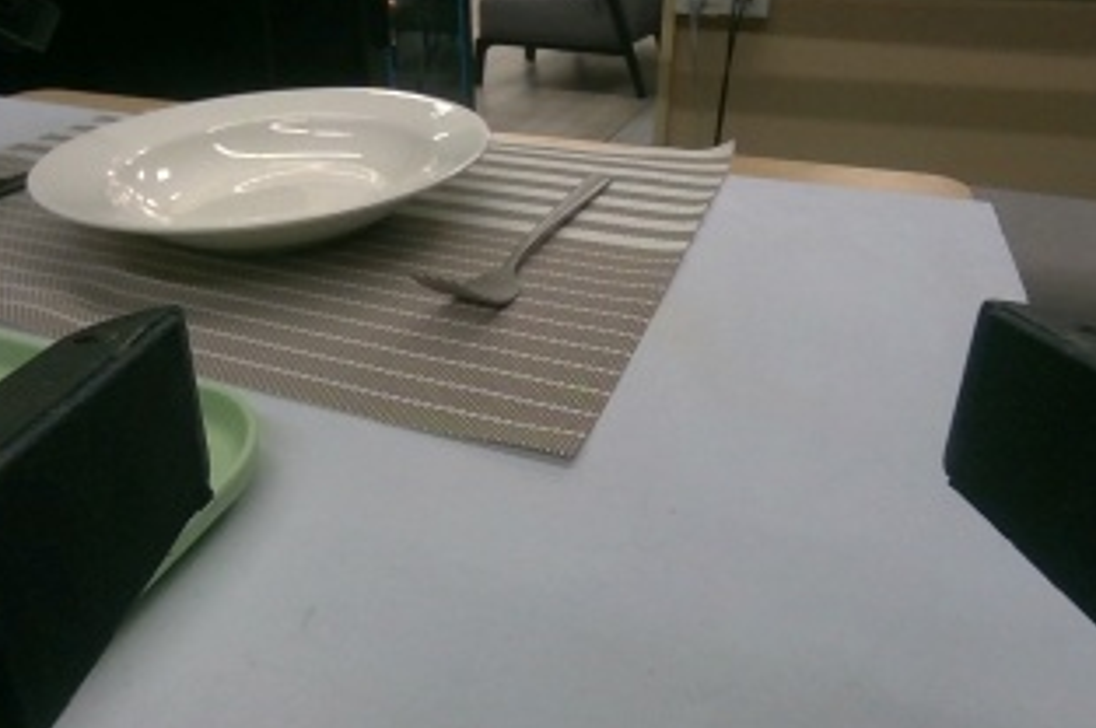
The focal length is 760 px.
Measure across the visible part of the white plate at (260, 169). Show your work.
Physical span ~ 19.4 cm
Edge pixels: (29, 185), (476, 157)
Span in pixels = sqrt((476 - 29)**2 + (185 - 157)**2) = 448 px
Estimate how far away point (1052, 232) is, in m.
2.04
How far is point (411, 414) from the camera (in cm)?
24.1
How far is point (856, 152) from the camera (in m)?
1.46
